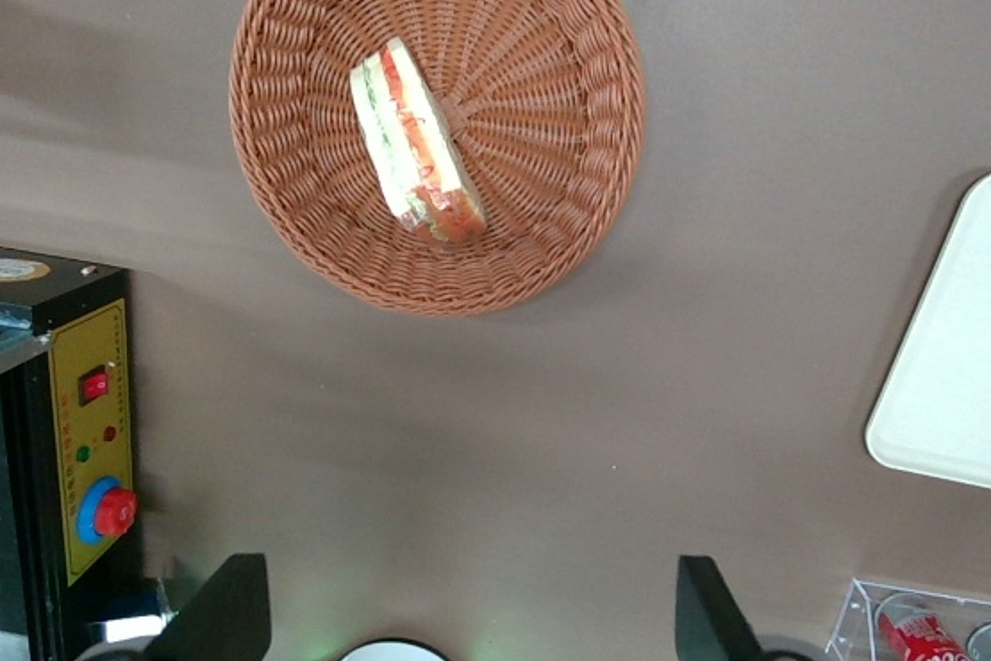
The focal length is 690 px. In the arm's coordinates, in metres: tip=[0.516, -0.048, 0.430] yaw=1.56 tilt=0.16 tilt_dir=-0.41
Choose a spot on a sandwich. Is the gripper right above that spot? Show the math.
Sandwich: pixel (415, 145)
Going straight down, the gripper lands at: (542, 253)
Offset right in the picture ≈ -0.079 m
Offset up in the picture ≈ 0.083 m
Picture right, in the arm's axes = (cos(yaw), sin(yaw)) = (cos(1.56), sin(1.56)) = (0.011, 1.000)
Picture up, in the arm's axes = (-sin(yaw), cos(yaw)) = (-1.000, 0.011)
Move = offset right × picture right + offset up × picture up = -0.079 × (0.011, 1.000) + 0.083 × (-1.000, 0.011) = (-0.084, -0.078) m
Target = tip + move = (0.516, -0.048) + (-0.084, -0.078) = (0.432, -0.126) m
Distance to move = √((-0.084)² + (-0.078)²) = 0.115 m
Lined up (within 0.02 m)? 0.115 ≥ 0.02, so no
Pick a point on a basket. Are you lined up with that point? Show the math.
Basket: pixel (550, 218)
Going straight down, the gripper lands at: (542, 253)
Offset right in the picture ≈ 0.006 m
Offset up in the picture ≈ 0.024 m
Picture right, in the arm's axes = (cos(yaw), sin(yaw)) = (cos(1.56), sin(1.56)) = (0.011, 1.000)
Picture up, in the arm's axes = (-sin(yaw), cos(yaw)) = (-1.000, 0.011)
Move = offset right × picture right + offset up × picture up = 0.006 × (0.011, 1.000) + 0.024 × (-1.000, 0.011) = (-0.024, 0.006) m
Target = tip + move = (0.516, -0.048) + (-0.024, 0.006) = (0.492, -0.042) m
Distance to move = √((-0.024)² + 0.006²) = 0.025 m
Lined up (within 0.02 m)? 0.025 ≥ 0.02, so no
